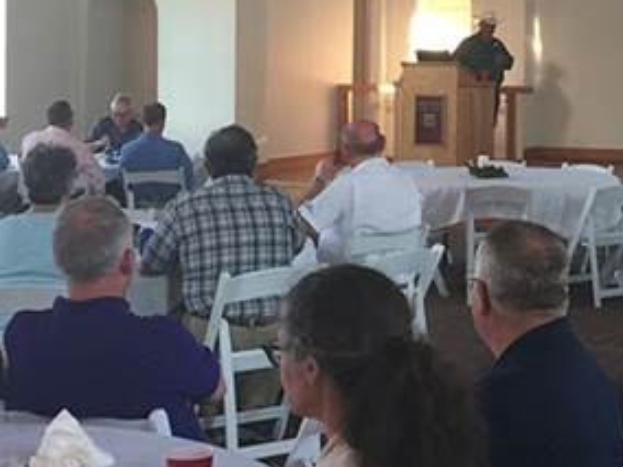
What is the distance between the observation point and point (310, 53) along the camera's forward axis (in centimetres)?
1483

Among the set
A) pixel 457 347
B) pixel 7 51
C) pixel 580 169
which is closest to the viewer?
pixel 457 347

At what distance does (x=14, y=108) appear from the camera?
13405 millimetres

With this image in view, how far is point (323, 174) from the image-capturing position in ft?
25.0

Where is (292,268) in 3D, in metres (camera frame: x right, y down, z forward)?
(-0.06, 0.11, 4.93)

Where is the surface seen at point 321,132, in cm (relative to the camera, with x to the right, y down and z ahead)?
(11, -102, 1511)

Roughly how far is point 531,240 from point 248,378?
2.47m

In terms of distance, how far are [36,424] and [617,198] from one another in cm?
621

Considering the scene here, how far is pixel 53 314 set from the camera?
329 centimetres

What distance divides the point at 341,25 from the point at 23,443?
12.6 meters

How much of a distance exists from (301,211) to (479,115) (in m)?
7.69

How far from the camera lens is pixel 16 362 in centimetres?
329

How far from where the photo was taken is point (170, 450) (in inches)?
112

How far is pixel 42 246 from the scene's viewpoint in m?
4.90

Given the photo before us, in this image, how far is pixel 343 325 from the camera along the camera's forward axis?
2048 mm

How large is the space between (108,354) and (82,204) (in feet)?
1.20

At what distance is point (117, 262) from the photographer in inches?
131

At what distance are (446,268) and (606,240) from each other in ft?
4.20

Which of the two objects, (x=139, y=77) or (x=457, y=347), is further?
(x=139, y=77)

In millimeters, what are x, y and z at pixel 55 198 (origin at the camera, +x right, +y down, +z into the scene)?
(-839, -119, 5125)

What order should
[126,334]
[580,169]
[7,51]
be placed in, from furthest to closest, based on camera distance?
[7,51] → [580,169] → [126,334]

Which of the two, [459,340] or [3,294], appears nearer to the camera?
[3,294]
